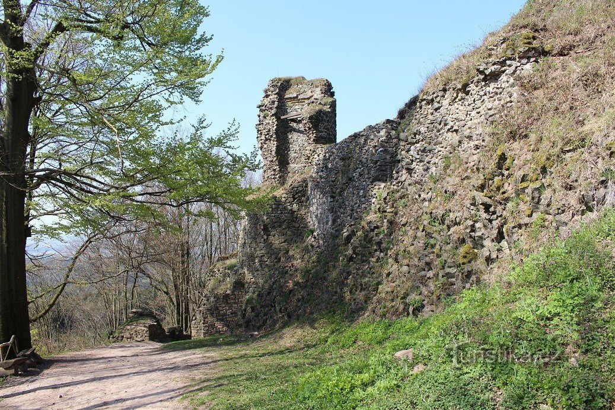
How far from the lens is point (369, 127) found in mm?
13328

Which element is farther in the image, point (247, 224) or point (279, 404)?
point (247, 224)

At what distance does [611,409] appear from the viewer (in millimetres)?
3713

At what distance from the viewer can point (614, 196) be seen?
5.33m

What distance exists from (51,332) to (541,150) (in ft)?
94.7

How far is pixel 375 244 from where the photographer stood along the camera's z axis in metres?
11.1

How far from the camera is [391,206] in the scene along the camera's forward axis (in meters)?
11.1

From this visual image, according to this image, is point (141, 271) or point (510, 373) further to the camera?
point (141, 271)

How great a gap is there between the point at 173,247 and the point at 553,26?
72.2 feet

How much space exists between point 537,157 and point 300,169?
40.0 ft

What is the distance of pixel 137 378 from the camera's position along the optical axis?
362 inches

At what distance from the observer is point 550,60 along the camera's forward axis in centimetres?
823

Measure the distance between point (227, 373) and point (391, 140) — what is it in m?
7.18

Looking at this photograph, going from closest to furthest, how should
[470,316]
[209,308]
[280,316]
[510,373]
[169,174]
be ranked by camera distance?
[510,373] → [470,316] → [169,174] → [280,316] → [209,308]

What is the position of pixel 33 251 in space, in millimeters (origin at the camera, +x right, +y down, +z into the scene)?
(-10150, 1725, 16578)

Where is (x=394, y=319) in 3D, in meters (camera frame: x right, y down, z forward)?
(1.68, 2.22, 8.67)

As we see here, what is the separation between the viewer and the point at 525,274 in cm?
552

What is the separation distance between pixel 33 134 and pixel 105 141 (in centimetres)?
250

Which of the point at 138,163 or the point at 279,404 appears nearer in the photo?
the point at 279,404

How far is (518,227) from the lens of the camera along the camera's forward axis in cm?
662

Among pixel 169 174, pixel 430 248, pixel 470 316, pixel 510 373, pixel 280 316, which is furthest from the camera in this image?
pixel 280 316

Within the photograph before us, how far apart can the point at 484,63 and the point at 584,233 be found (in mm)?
4999

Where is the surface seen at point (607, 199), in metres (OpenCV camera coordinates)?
(3.59, -0.06, 5.35)
